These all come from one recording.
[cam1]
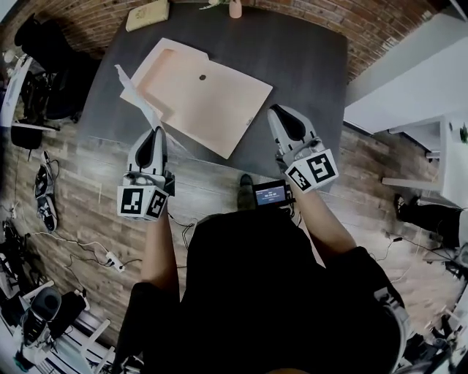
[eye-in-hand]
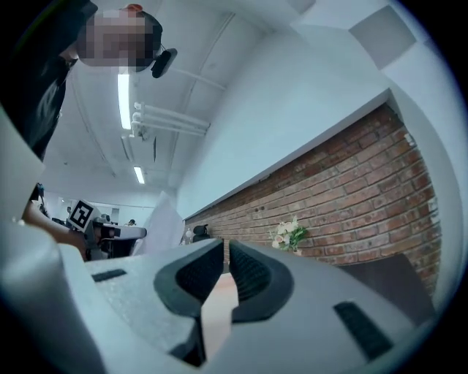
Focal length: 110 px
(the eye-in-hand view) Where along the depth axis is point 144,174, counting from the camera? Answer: 10.4 ft
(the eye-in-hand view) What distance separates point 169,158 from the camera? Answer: 10.1 ft
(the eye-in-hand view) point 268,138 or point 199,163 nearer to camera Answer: Point 268,138
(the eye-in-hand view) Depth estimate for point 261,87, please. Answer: 2.6 ft
